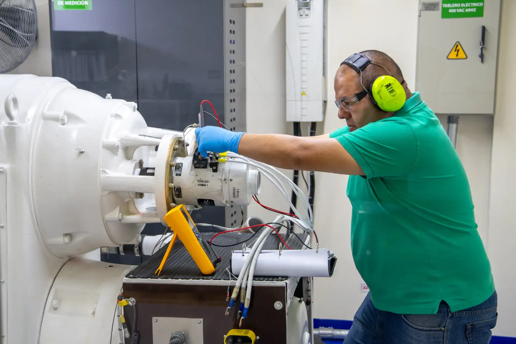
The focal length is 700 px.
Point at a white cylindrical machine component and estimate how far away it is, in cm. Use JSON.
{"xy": [214, 183], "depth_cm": 195.6}
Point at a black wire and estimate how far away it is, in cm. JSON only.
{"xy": [260, 229], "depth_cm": 225.9}
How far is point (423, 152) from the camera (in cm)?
187.3
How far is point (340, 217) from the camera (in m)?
2.972
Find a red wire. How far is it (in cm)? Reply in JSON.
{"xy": [248, 227], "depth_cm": 216.5}
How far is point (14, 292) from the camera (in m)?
1.969
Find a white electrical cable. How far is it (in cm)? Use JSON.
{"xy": [252, 273], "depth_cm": 177.6}
